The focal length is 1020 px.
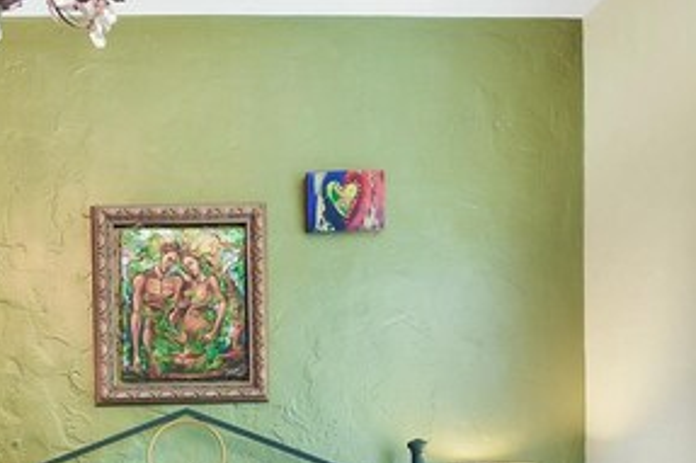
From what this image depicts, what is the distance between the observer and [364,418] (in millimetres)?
3626

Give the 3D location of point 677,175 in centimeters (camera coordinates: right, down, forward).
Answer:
(100, -16, 327)

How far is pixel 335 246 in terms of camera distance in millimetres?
3702

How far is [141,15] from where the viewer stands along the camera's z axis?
3.71 meters

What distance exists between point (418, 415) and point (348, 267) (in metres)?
0.59

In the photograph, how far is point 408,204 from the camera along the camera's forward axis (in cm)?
377

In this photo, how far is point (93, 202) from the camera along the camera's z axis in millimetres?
3598

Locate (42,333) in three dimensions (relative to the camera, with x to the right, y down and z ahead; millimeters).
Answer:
(-1076, 356, 3511)

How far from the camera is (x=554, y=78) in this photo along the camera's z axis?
3923mm

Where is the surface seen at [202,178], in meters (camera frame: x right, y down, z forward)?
(-0.52, -0.19, 3.67)

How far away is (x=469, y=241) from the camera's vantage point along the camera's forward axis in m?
3.78

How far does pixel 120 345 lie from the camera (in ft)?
11.6

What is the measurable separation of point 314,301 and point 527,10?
1310 mm

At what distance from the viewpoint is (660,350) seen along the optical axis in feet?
10.8

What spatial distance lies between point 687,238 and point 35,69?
7.42 feet

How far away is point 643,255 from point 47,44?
2.18 metres

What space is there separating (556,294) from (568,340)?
0.17 meters

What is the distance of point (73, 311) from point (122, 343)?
21 centimetres
